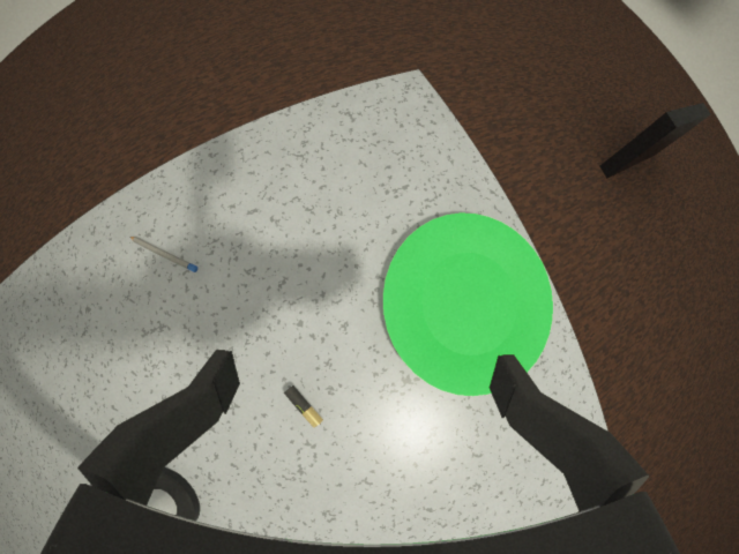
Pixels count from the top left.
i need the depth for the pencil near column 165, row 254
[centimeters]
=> 34.9 centimeters
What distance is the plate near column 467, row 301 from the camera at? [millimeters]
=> 365 millimeters
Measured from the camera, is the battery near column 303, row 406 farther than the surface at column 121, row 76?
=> No
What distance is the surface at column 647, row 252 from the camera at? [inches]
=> 51.1 inches
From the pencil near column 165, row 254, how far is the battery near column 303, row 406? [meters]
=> 0.246 meters
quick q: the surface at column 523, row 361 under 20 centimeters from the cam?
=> No
